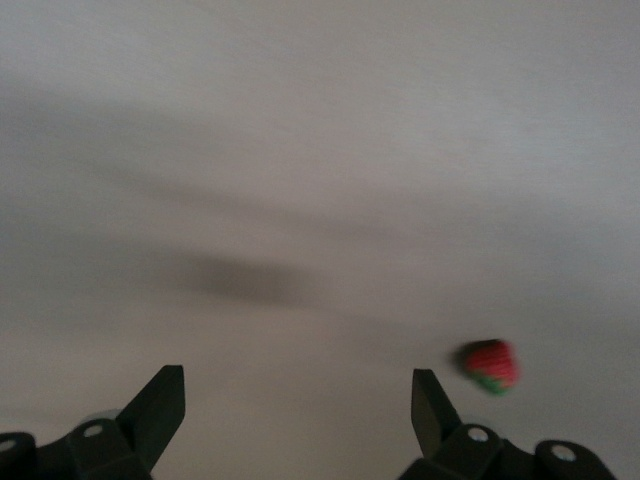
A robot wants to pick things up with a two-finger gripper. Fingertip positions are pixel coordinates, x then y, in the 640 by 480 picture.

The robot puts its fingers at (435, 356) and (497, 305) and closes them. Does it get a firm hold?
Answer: No

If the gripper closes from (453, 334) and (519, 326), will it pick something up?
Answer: No

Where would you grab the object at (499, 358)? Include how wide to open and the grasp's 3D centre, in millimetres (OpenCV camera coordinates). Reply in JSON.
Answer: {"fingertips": [[457, 382], [521, 337]], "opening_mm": 55, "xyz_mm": [118, 83, 274]}

